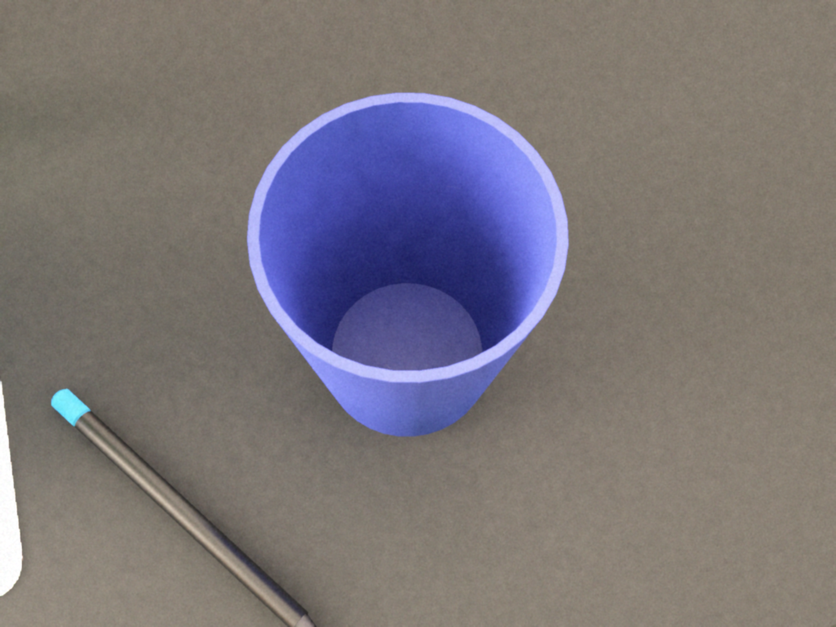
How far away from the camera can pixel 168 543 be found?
1.114ft

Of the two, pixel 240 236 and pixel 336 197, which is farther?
pixel 240 236

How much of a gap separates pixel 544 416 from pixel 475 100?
0.131 meters

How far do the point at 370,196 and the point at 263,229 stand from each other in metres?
0.056

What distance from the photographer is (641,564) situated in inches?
13.35

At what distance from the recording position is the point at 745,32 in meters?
0.417

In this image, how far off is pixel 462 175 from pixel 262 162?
0.374 ft

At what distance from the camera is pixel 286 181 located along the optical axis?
282 mm

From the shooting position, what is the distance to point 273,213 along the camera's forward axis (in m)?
0.280

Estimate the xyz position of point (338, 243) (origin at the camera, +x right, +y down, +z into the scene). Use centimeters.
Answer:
(-2.6, -2.3, 33.0)

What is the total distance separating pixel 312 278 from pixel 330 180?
0.037 metres

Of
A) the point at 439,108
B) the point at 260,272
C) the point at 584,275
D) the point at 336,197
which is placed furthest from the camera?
the point at 584,275

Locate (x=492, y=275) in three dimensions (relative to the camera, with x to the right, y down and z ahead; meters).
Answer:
(0.024, -0.012, 0.333)

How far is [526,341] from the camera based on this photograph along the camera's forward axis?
0.367 metres

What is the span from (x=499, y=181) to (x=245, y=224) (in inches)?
4.85

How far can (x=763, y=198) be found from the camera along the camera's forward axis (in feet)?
1.278

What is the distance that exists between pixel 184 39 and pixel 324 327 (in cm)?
14.7

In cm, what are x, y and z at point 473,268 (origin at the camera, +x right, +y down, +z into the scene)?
(1.9, -1.5, 34.3)

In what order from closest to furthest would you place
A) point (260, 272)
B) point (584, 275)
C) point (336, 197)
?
point (260, 272), point (336, 197), point (584, 275)

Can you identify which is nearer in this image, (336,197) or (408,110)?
(408,110)

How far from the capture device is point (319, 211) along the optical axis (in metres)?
0.308

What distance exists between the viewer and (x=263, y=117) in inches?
15.74

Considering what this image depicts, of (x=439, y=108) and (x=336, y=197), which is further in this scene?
(x=336, y=197)
